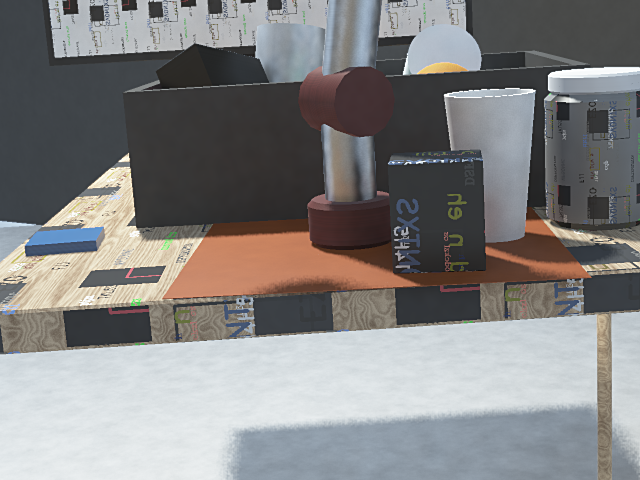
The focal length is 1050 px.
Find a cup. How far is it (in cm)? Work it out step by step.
Pixel: (499, 149)
Opposite edges: (489, 89), (489, 241)
Apparent size = 241 - 89 = 152 px
Physical size: about 12.2 cm
Depth = focal length * physical size / apparent size = 1050 * 12.2 / 152 = 84.3 cm
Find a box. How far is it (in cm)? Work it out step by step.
Pixel: (437, 211)
Opposite edges: (434, 151), (440, 271)
Apparent size = sqrt((440 - 434)^2 + (271 - 151)^2) = 120 px
Physical size: about 8.3 cm
Depth = focal length * physical size / apparent size = 1050 * 8.3 / 120 = 72.6 cm
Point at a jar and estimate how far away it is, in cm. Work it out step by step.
Pixel: (593, 148)
Opposite edges: (592, 68), (592, 229)
Apparent size = 229 - 68 = 161 px
Physical size: about 12.3 cm
Depth = focal length * physical size / apparent size = 1050 * 12.3 / 161 = 80.2 cm
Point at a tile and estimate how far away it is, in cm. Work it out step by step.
Pixel: (65, 241)
Opposite edges: (26, 244), (103, 238)
Apparent size = sqrt((103 - 26)^2 + (244 - 238)^2) = 77 px
Physical size: about 6.2 cm
Depth = focal length * physical size / apparent size = 1050 * 6.2 / 77 = 84.5 cm
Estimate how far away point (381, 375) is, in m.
2.930
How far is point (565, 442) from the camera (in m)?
2.414
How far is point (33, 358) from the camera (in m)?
3.279
